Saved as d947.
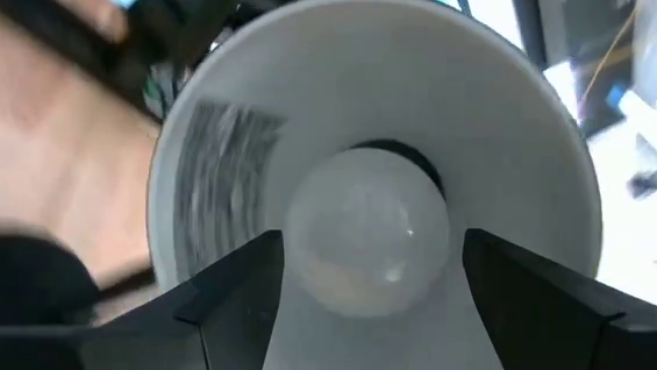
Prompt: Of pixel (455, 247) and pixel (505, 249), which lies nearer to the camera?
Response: Comparing pixel (455, 247) with pixel (505, 249), the nearer to the camera is pixel (505, 249).

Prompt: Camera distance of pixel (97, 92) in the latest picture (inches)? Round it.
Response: The camera sees pixel (97, 92) in the latest picture at a depth of 18 inches.

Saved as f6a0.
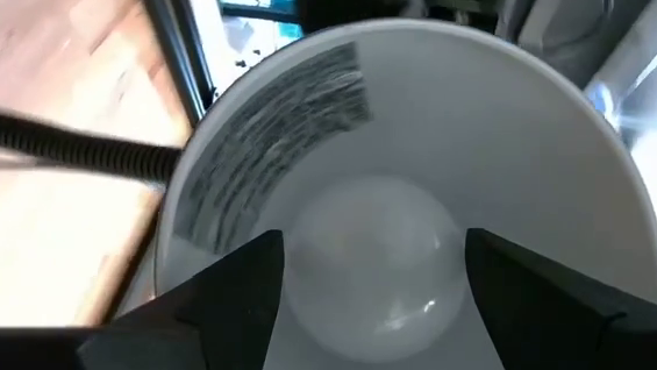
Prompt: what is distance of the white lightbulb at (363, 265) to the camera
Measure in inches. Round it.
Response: The distance between the lens and the white lightbulb at (363, 265) is 6 inches.

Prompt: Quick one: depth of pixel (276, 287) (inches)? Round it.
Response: Pixel (276, 287) lies at roughly 4 inches from the camera.

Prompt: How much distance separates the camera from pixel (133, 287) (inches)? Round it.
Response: The depth of pixel (133, 287) is 19 inches.

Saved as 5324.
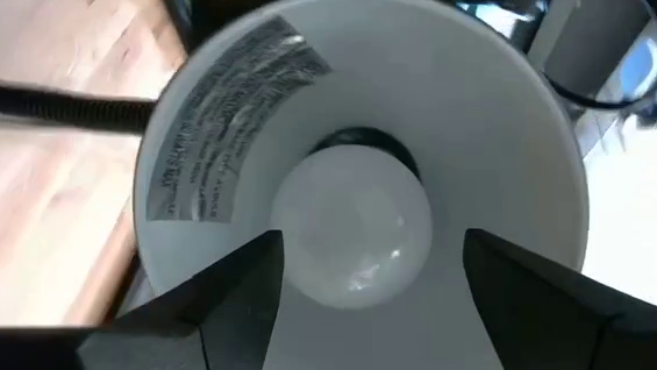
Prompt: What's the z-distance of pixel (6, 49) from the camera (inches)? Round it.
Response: The camera is separated from pixel (6, 49) by 12 inches.

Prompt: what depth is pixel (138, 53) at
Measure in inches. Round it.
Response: The estimated depth of pixel (138, 53) from the camera is 18 inches.

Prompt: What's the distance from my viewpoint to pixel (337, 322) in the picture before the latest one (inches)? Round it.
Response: The image puts pixel (337, 322) in the picture before the latest one at a depth of 6 inches.

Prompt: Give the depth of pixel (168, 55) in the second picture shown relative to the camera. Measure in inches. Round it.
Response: Pixel (168, 55) in the second picture shown appears at a camera distance of 20 inches.

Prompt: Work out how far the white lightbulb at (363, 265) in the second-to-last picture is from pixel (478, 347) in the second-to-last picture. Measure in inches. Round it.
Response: The distance separating the white lightbulb at (363, 265) in the second-to-last picture and pixel (478, 347) in the second-to-last picture is roughly 2 inches.

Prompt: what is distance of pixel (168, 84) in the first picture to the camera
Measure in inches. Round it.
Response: The z-distance from the camera to pixel (168, 84) in the first picture is 19 inches.

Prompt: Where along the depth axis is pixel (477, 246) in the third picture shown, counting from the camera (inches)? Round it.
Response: The distance between the lens and pixel (477, 246) in the third picture shown is 4 inches.

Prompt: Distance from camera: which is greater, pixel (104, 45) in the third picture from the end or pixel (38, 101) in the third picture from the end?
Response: Of the two, pixel (104, 45) in the third picture from the end and pixel (38, 101) in the third picture from the end, the farther is pixel (104, 45) in the third picture from the end.

